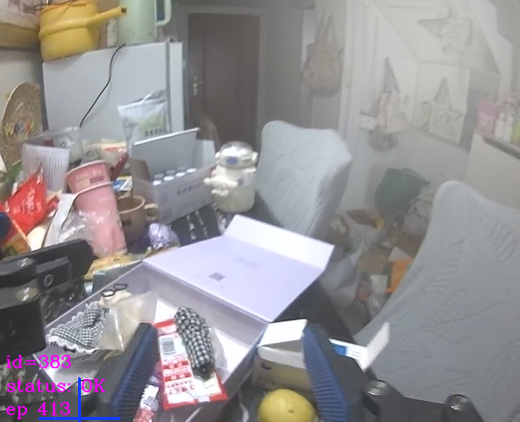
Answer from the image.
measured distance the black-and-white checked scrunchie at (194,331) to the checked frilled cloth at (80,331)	15.1 centimetres
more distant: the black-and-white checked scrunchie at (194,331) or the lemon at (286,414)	the black-and-white checked scrunchie
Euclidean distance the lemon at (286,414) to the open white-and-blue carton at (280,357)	6.0 centimetres
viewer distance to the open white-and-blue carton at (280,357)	27.6 centimetres
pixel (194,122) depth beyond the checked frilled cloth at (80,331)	92.8 centimetres
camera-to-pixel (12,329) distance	5.8 centimetres
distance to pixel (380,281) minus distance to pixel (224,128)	-243.7 centimetres
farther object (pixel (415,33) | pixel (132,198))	pixel (415,33)
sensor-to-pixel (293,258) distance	54.6 centimetres
